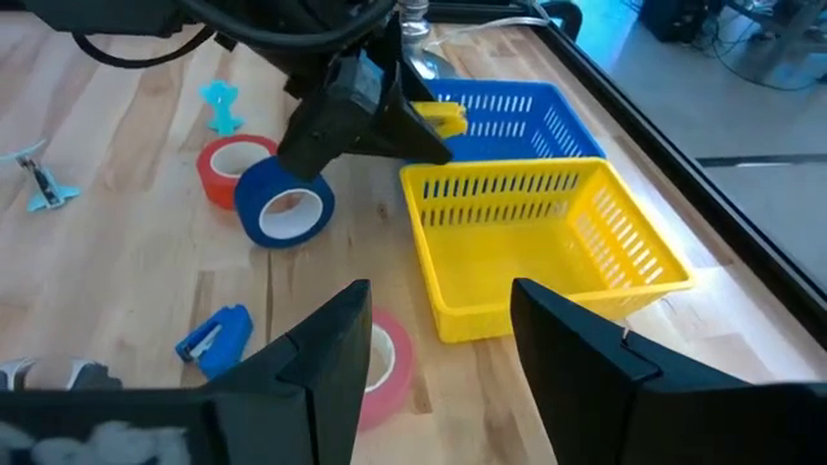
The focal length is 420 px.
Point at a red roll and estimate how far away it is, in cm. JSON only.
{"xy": [230, 154], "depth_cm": 32.4}
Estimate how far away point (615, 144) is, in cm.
42.9
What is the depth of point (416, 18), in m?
0.373
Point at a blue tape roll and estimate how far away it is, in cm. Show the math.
Pixel: (282, 230)
Edge pixels: (235, 188), (325, 225)
Apparent size = √((325 - 235)² + (225 - 188)²) = 97 px
True size ≈ 6.3 cm
Distance = focal length × true size / apparent size = 420 × 6.3 / 97 = 27.3 cm
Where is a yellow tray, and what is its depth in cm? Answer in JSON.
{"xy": [540, 220], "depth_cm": 32.9}
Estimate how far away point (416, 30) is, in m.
0.377
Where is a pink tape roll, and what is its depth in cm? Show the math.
Pixel: (383, 401)
Edge pixels: (382, 420), (395, 320)
Apparent size = √((395 - 382)² + (420 - 320)²) = 101 px
True size ≈ 5.1 cm
Distance = focal length × true size / apparent size = 420 × 5.1 / 101 = 21.2 cm
